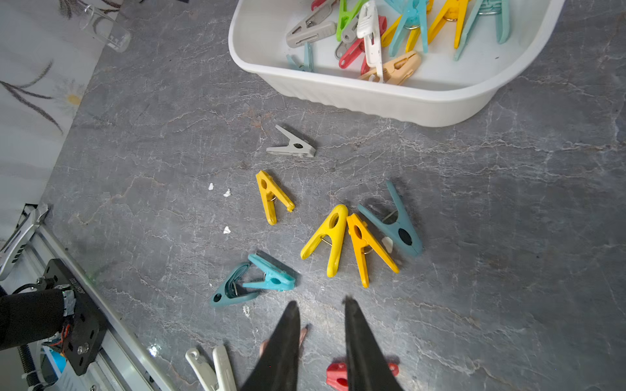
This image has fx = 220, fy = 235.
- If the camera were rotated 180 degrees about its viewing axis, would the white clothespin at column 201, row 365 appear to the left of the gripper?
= no
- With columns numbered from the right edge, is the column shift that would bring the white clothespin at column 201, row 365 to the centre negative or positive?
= negative
